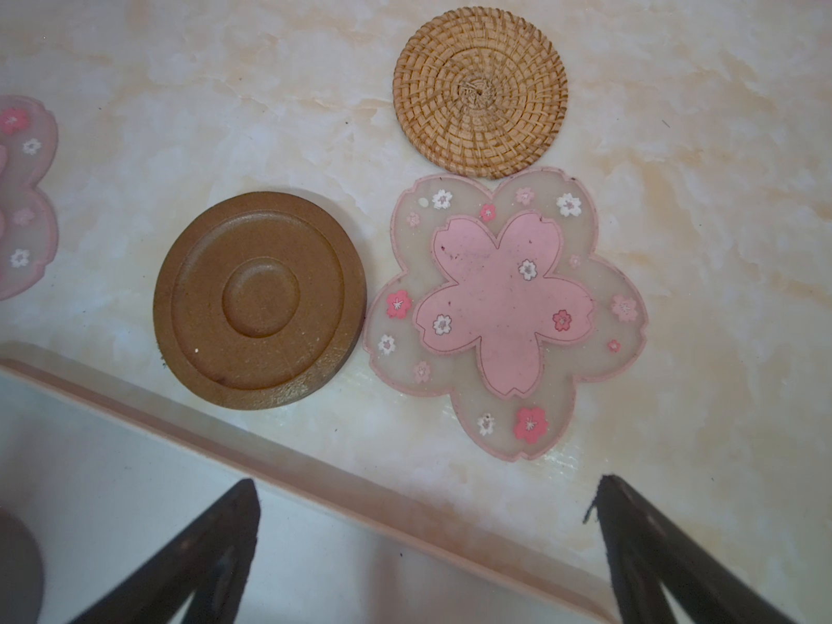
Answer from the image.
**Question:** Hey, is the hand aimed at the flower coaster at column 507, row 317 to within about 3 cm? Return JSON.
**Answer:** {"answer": false}

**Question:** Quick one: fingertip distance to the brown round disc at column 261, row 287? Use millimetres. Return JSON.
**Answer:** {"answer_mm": 144}

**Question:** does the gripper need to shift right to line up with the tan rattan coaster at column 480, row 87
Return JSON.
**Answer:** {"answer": true}

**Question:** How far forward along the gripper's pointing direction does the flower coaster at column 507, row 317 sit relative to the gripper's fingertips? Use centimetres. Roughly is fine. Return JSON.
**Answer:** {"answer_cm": 11}

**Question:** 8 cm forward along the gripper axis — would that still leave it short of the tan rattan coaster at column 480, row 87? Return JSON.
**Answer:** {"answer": true}

